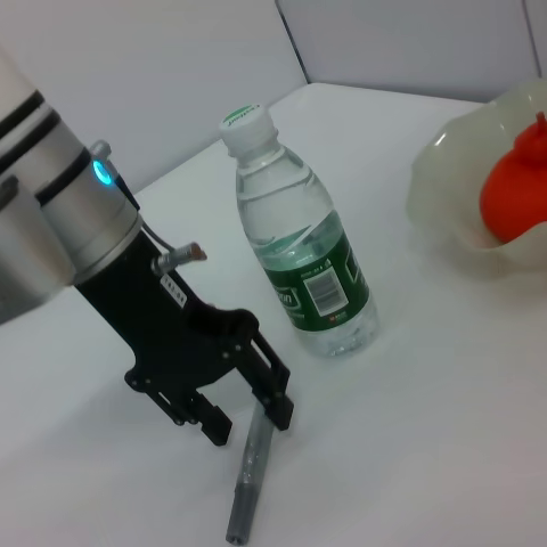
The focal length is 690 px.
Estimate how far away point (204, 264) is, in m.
0.679
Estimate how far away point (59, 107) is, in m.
0.859
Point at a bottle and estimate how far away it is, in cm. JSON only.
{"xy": [301, 238], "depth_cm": 42.8}
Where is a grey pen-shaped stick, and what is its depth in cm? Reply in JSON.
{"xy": [251, 475], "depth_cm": 41.4}
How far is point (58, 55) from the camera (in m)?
0.837
